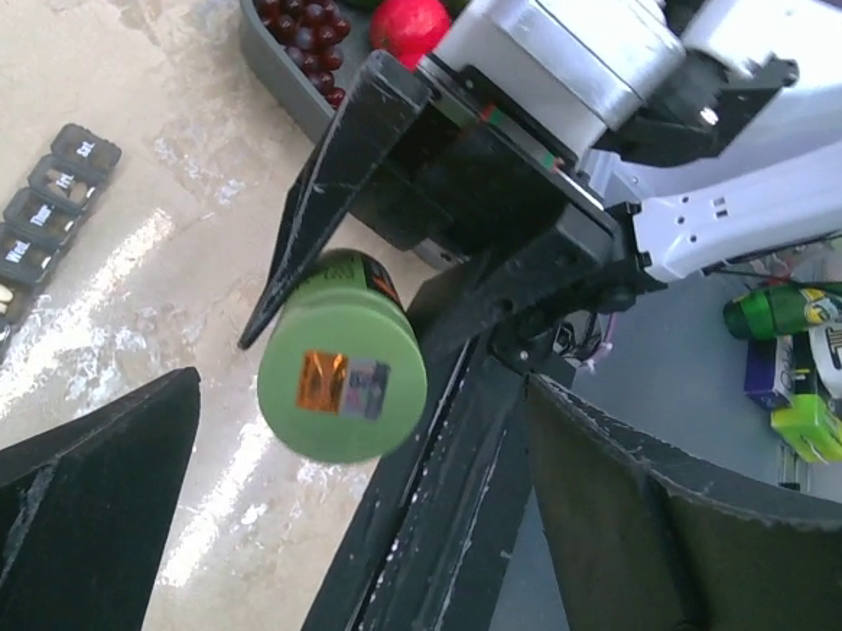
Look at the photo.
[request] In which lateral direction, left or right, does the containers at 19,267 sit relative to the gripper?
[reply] left
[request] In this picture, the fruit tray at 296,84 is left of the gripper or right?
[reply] left
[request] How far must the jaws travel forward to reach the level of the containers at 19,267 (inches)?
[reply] 6.3 inches
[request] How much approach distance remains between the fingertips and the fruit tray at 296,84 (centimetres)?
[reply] 34.9 centimetres
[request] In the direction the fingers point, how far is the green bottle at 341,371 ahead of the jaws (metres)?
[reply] 0.009 metres
